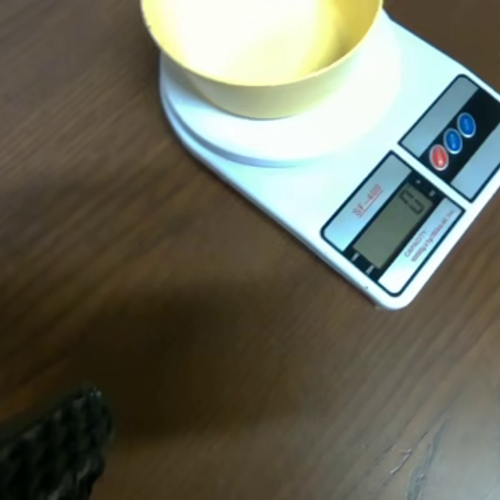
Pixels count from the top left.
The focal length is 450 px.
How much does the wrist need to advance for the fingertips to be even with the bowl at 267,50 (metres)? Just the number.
0.210
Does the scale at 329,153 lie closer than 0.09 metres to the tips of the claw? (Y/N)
N
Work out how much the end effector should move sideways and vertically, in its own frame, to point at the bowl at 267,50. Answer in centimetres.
2.9 to the left, then 6.2 up
